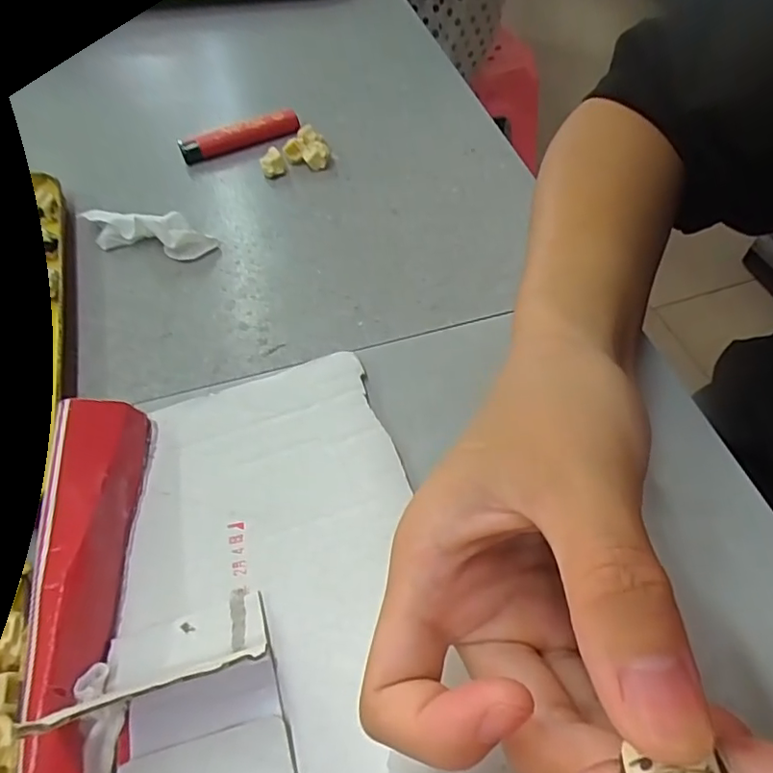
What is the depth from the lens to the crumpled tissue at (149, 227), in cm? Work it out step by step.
Edges: (87, 220), (217, 239)
True size across the line of sight ≈ 7.3 cm
Apparent size = √((217 − 87)² + (239 − 220)²) = 131 px
Focal length ≈ 560 px
Depth = focal length × true size / apparent size = 560 × 7.3 / 131 = 31.2 cm
